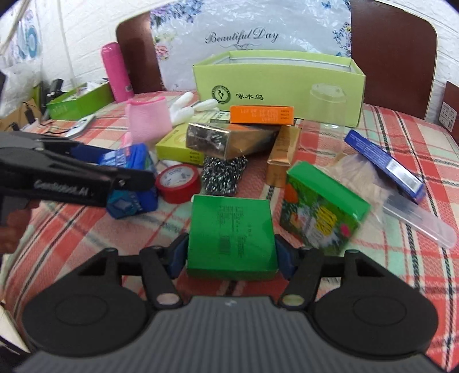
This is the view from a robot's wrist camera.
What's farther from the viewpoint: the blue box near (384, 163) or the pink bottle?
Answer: pink bottle
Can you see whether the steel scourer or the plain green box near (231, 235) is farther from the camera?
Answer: steel scourer
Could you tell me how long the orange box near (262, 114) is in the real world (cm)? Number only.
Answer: 6.6
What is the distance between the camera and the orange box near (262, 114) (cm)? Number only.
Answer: 20.9
